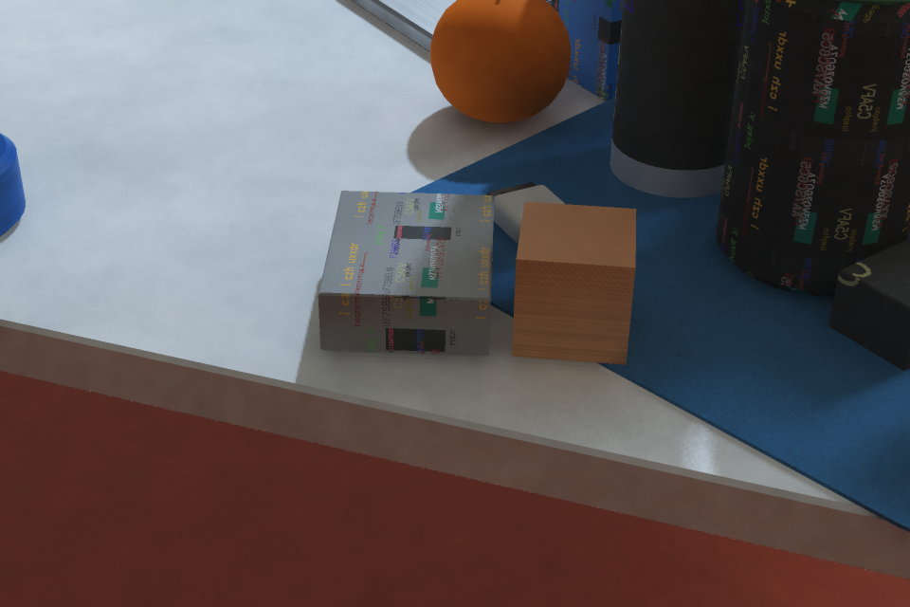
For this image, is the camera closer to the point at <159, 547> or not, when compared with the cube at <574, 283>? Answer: Nope.
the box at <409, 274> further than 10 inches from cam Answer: Yep.
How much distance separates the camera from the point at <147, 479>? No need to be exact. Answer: I'd estimate 58 inches.
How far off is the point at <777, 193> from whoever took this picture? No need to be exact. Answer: Approximately 23 inches.
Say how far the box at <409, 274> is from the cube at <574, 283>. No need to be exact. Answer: 3 inches or so.
